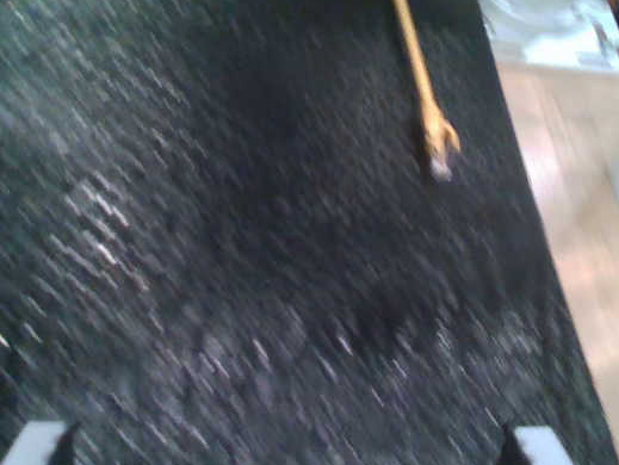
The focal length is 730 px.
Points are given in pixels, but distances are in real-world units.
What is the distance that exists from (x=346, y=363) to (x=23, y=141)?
16.8 centimetres

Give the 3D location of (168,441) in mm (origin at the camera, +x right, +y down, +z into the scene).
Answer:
(-51, 77, 265)

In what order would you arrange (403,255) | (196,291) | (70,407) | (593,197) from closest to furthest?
1. (70,407)
2. (196,291)
3. (403,255)
4. (593,197)

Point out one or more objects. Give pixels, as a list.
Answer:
- cable [414, 53]

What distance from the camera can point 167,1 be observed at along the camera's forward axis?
392 mm

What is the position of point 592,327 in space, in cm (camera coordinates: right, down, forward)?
(17.0, 5.7, 43.9)

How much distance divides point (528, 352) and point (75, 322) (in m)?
0.194

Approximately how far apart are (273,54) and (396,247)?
5.05 inches

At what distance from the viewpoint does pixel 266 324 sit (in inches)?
11.79

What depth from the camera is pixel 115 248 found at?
0.301 metres

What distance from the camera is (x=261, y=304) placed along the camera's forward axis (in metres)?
0.304

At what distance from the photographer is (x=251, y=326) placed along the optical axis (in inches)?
11.70

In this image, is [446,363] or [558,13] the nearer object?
[446,363]

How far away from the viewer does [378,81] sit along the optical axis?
1.305ft

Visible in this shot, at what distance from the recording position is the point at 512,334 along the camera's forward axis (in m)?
0.329

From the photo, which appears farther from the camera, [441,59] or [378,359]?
[441,59]

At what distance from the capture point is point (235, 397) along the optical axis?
280 millimetres

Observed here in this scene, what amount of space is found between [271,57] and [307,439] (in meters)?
0.204
